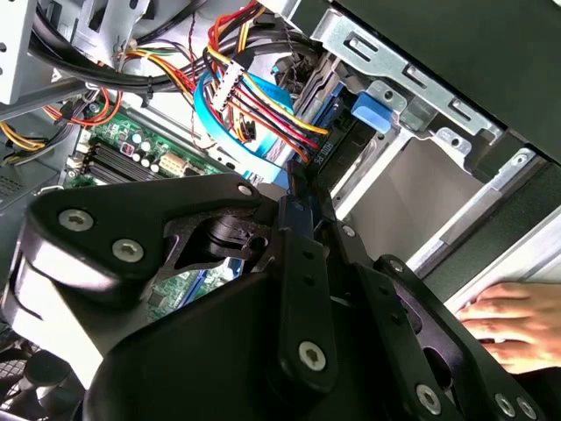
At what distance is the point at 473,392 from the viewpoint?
8.2 centimetres

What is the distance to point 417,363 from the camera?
0.244ft

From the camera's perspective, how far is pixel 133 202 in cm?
8.4

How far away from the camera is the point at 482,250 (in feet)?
0.511

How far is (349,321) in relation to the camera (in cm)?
8.8

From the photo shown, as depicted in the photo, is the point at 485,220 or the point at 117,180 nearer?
the point at 485,220

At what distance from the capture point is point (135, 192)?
0.289 ft

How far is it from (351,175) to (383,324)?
0.099 m

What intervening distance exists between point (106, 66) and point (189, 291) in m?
0.244

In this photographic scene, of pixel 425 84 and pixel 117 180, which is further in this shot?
pixel 117 180

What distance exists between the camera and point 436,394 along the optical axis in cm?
6.9

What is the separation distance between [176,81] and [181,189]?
15.4cm

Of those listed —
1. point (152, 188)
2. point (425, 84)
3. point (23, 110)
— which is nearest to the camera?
point (152, 188)

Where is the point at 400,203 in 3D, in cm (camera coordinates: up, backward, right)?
(0.4, -25.6, 8.9)

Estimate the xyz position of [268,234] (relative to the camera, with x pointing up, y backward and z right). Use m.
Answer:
(-0.009, -0.118, -0.004)

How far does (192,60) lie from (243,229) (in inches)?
6.80

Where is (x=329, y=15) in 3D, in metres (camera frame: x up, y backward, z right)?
(0.068, -0.120, 0.017)

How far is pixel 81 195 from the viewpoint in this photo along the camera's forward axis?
78 millimetres

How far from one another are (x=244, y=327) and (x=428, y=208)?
0.571ft

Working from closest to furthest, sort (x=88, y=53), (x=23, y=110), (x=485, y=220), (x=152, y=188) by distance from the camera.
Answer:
(x=152, y=188) → (x=485, y=220) → (x=23, y=110) → (x=88, y=53)

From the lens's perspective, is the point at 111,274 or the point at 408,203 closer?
the point at 111,274

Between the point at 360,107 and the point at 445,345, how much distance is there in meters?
0.091

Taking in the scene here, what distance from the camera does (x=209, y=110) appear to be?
15.0cm
